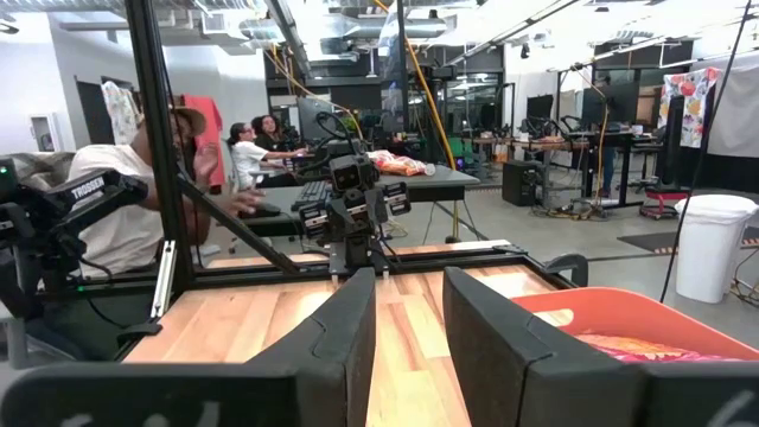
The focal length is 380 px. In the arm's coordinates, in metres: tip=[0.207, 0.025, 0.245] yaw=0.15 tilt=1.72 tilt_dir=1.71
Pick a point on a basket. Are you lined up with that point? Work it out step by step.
Basket: at (617, 311)
Spot straight below the gripper: below the picture
Gap right in the picture ≈ 0.254 m
Gap up in the picture ≈ 0.293 m
Picture right, in the arm's axes = (cos(yaw), sin(yaw)) = (cos(0.15), sin(0.15)) = (0.989, 0.149)
Picture up, in the arm's axes = (-sin(yaw), cos(yaw)) = (-0.149, 0.989)
Move = gap right · picture right + gap up · picture up = 0.254 · (0.989, 0.149) + 0.293 · (-0.149, 0.989) = (0.208, 0.328) m
New position = tip + move = (0.207, 0.025) + (0.208, 0.328) = (0.415, 0.353) m
Length of the move = √(0.208² + 0.328²) = 0.388 m
Lined up (within 0.02 m)? 0.388 ≥ 0.02, so no
